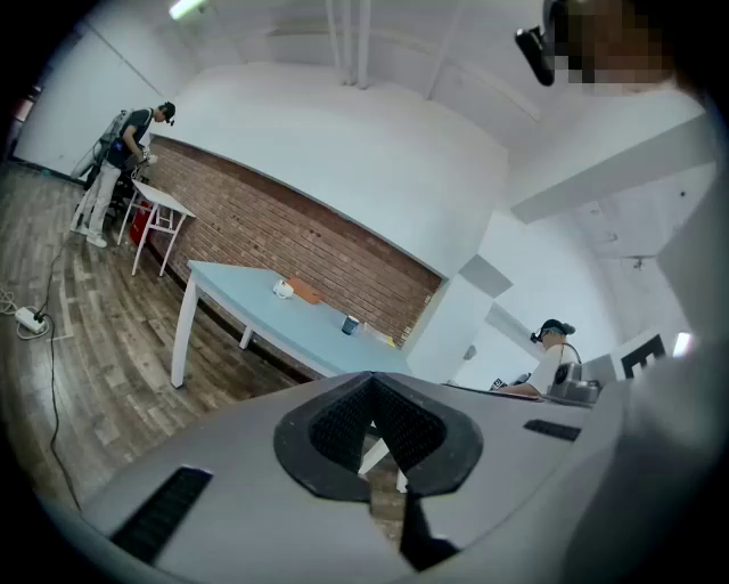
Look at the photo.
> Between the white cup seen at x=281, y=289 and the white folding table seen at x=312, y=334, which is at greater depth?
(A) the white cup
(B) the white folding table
(A) the white cup
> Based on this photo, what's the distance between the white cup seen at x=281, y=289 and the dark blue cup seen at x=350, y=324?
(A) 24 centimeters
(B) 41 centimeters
(B) 41 centimeters
